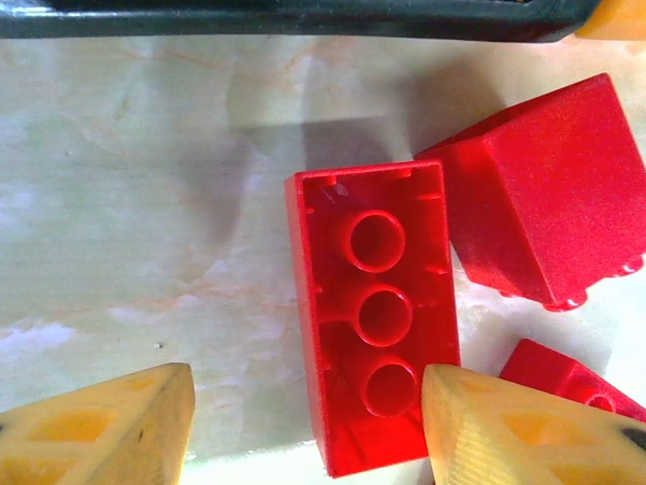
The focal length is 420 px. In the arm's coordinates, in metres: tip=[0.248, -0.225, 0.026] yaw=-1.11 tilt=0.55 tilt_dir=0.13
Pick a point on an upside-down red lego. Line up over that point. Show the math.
Upside-down red lego: pixel (377, 313)
Going straight down, the gripper lands at: (306, 357)
Gap right in the image ~ 0.014 m
Gap up in the image ~ 0.011 m
Image right, in the arm's axes = (cos(yaw), sin(yaw)) = (cos(-1.11), sin(-1.11)) = (0.445, -0.896)
Image up, in the arm's axes = (-sin(yaw), cos(yaw)) = (0.896, 0.445)
Move = gap right * image right + gap up * image up = 0.014 * (0.445, -0.896) + 0.011 * (0.896, 0.445) = (0.016, -0.008) m
New position = tip + move = (0.248, -0.225) + (0.016, -0.008) = (0.264, -0.233) m
Length of the move = sqrt(0.016**2 + (-0.008)**2) = 0.018 m
Already lined up (within 0.02 m)? 0.018 < 0.02, so yes
